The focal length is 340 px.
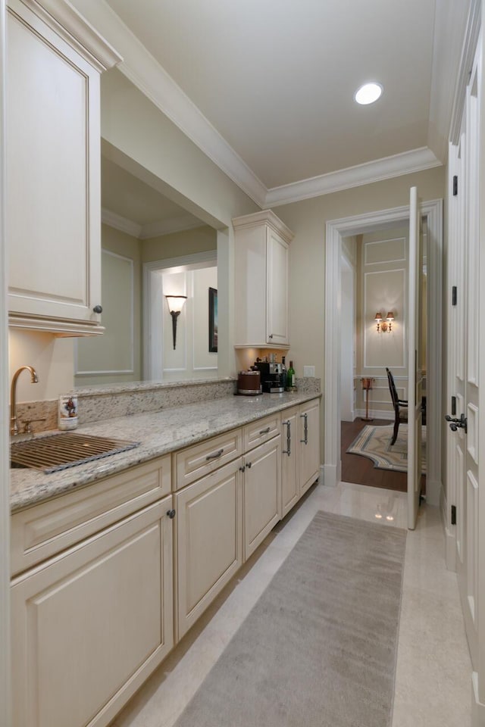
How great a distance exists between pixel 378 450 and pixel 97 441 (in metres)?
3.96

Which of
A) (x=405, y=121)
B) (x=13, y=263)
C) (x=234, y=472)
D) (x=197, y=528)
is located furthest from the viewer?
(x=405, y=121)

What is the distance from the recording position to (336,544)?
222 centimetres

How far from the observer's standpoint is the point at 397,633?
1.52 meters

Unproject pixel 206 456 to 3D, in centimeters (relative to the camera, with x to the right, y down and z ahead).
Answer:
(-16, 40, 147)

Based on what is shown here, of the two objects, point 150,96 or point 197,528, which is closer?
point 197,528

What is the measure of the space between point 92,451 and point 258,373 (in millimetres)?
1937

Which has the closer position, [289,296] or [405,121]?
[405,121]

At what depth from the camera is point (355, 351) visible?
6883 millimetres

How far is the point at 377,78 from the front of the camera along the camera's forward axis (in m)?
2.08

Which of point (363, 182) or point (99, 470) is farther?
point (363, 182)

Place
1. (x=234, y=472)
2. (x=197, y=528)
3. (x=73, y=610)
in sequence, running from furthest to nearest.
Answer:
1. (x=234, y=472)
2. (x=197, y=528)
3. (x=73, y=610)

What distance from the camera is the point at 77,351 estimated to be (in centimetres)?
360

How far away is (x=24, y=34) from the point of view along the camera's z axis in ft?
3.70

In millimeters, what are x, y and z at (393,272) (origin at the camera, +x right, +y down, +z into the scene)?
(2941, -1776, 6574)

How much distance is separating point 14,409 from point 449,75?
289 cm

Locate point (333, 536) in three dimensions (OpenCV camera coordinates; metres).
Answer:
(0.62, 1.18, 2.31)

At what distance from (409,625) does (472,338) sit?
1.34 m

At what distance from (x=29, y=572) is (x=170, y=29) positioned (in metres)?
2.42

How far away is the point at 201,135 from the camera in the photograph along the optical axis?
2459 mm

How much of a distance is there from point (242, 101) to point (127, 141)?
2.96ft

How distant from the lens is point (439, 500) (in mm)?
2750

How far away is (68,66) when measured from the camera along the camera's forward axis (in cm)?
127
